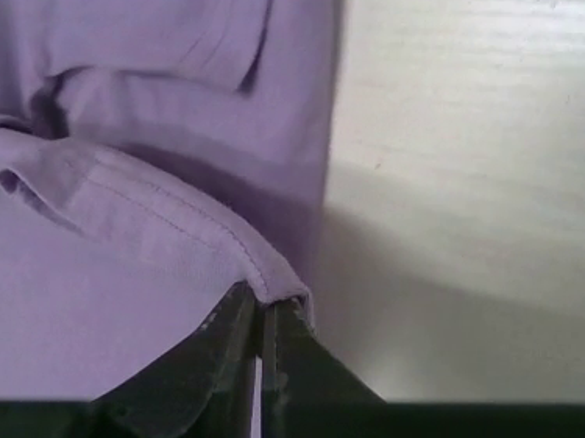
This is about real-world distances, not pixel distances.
[INFO] straight-line distance the spot at (81, 42) to the spot at (175, 45): 0.043 m
[INFO] sensor-to-spot at (175, 45) distance: 0.189 m
[INFO] the spot at (36, 103) farther than the spot at (553, 264) by: 0.080 m
[INFO] depth excess of the spot at (81, 42) over the spot at (258, 296): 0.073 m
